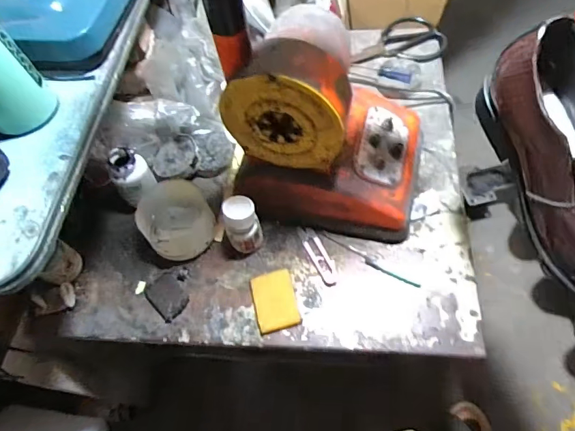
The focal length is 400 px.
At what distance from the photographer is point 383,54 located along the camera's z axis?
686 millimetres

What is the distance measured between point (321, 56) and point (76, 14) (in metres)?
0.28

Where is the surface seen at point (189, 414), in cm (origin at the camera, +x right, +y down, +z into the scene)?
(-19.2, 39.2, 79.8)

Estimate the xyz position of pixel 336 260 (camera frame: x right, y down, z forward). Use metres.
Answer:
(0.064, 0.059, 0.523)

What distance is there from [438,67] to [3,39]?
601mm

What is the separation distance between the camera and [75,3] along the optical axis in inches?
17.96

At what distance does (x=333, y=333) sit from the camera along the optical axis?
1.562 feet

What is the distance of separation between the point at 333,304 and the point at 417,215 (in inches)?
6.51

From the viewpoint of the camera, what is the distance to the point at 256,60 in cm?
38.5

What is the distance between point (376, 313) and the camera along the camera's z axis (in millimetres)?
484

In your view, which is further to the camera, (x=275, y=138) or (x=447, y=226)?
(x=447, y=226)

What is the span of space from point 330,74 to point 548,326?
0.75 metres

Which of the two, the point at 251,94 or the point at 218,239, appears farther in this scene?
the point at 218,239

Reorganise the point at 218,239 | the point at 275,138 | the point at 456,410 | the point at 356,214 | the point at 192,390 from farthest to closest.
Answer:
the point at 192,390 → the point at 456,410 → the point at 218,239 → the point at 356,214 → the point at 275,138

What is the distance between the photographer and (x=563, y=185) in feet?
1.00

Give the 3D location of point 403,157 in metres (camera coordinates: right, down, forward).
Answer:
(0.150, -0.076, 0.516)

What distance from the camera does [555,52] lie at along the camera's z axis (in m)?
0.36

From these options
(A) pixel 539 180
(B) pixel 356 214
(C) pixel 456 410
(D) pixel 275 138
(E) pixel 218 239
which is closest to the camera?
(A) pixel 539 180

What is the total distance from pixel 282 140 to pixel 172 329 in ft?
0.87

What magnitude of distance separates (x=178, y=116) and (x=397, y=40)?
39.9 centimetres

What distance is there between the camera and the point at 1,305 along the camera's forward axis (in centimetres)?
47.0

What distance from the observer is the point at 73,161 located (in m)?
0.40

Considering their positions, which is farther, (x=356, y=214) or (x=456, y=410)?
(x=456, y=410)
